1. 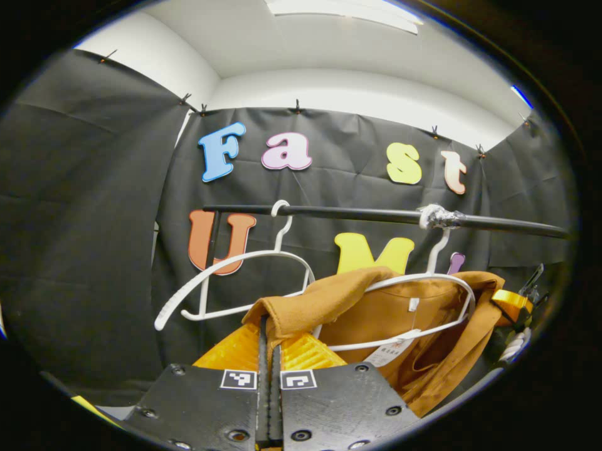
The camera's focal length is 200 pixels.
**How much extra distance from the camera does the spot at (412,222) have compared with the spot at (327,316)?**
Roughly 0.08 m.

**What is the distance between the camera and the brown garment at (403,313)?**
Roughly 0.19 m.

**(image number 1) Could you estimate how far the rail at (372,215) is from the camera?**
Roughly 0.23 m.

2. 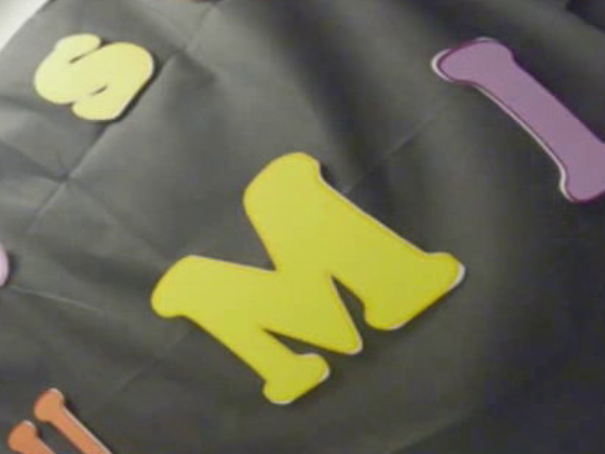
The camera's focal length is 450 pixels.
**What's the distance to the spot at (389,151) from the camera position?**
Roughly 0.49 m.

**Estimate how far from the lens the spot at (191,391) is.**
Roughly 0.65 m.

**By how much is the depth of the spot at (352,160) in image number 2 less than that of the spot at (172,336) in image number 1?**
0.14 m.

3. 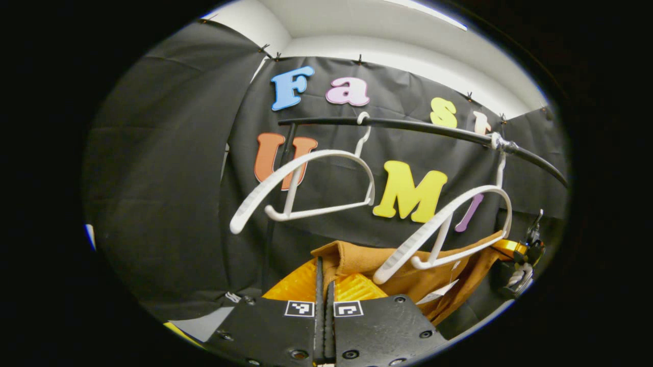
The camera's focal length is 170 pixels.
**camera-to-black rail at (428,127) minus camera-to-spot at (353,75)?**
Roughly -0.50 m.

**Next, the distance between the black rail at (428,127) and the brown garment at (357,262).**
Roughly 0.21 m.

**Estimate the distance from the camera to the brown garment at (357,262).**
Roughly 0.11 m.

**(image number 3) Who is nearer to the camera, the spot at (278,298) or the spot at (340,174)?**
The spot at (278,298).

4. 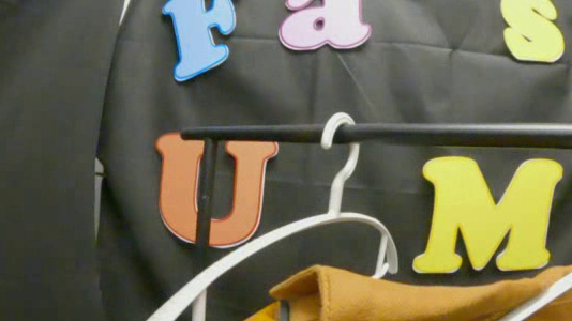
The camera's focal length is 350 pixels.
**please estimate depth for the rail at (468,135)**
Roughly 0.19 m.

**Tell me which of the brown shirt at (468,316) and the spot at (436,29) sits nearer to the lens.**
The brown shirt at (468,316).

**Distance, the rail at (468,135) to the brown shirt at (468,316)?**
Roughly 0.12 m.

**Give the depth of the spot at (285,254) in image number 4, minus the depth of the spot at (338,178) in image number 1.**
-0.11 m.

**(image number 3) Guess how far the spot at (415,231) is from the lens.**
Roughly 0.66 m.

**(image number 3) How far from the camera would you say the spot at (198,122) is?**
Roughly 0.49 m.

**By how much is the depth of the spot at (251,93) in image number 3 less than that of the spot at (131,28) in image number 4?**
0.14 m.

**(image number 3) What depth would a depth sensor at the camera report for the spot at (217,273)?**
Roughly 0.64 m.

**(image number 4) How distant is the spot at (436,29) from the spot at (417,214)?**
Roughly 0.48 m.

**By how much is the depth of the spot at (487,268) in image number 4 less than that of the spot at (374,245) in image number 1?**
0.12 m.

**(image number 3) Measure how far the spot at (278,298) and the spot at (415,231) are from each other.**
Roughly 0.74 m.

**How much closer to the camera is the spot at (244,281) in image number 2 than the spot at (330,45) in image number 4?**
0.16 m.

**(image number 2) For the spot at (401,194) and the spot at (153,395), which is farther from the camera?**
The spot at (153,395).

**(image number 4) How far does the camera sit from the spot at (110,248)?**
Roughly 0.80 m.

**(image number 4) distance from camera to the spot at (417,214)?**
Roughly 0.65 m.

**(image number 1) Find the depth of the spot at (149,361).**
Roughly 0.52 m.

